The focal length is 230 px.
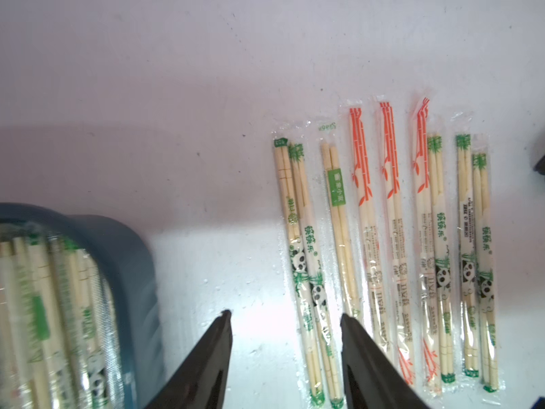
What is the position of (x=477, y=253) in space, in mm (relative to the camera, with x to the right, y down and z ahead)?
(175, 39, 187)

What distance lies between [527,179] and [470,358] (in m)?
0.15

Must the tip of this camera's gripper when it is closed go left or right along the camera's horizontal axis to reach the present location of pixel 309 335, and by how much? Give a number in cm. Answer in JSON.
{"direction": "right", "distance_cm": 2.4}

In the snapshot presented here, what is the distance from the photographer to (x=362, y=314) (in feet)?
0.59

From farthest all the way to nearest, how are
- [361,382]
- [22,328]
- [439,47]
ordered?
[439,47], [22,328], [361,382]

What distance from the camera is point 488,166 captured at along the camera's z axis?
18.5 cm

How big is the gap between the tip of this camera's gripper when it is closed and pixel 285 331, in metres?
0.09

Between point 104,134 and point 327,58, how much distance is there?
0.17 meters

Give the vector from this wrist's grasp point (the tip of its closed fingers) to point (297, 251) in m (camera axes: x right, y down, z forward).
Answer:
(0.015, -0.016, 0.075)

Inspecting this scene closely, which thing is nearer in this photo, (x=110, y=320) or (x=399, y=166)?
(x=110, y=320)

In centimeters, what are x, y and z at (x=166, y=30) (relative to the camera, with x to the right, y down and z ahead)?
(-7.3, -11.2, 16.0)

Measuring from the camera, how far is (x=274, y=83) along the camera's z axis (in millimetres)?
168

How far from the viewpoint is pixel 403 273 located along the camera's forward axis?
180mm

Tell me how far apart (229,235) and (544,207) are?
27.5 centimetres

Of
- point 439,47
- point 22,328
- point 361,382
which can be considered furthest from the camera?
point 439,47

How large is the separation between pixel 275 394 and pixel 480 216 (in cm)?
21.5

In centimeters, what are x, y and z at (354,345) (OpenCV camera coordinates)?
(2.7, 4.3, 7.4)

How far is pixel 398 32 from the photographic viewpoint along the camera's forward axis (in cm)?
17.4

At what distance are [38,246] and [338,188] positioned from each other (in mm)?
202

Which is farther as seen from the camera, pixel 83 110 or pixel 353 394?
pixel 83 110

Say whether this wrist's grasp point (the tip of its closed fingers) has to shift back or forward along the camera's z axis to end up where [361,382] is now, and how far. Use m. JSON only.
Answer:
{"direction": "back", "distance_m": 0.027}

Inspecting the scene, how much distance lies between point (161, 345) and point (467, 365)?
0.821ft

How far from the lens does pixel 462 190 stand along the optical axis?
0.18 metres

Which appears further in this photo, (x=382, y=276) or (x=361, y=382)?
(x=382, y=276)

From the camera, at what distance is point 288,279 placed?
6.87 inches

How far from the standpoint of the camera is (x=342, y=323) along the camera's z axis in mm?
97

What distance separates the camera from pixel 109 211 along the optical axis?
16.2 centimetres
